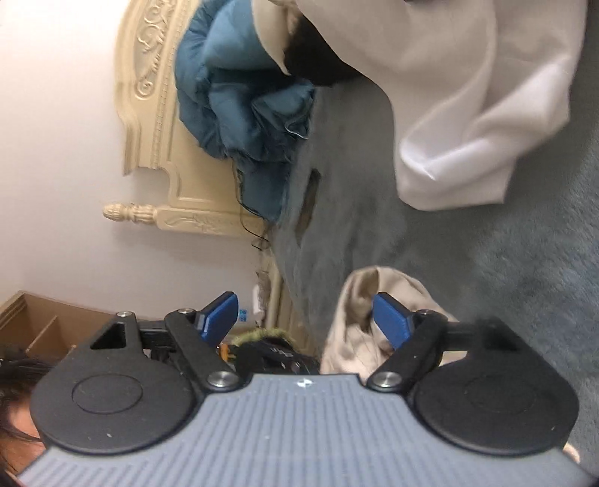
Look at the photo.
1. Which is at less depth: the spot at <204, 232> or the spot at <328, 17>?
spot at <328, 17>
2. Depth check: is the spot at <370, 209> in front of the spot at <112, 296> from the camera's point of view?
yes
3. Can you tell how far the spot at <322, 247> is from the camera in mm? Roughly is fine. Number only.
416
4. Estimate the camera's range to the spot at <89, 235>. Use mm. Roughly is fine. Number only.
1089
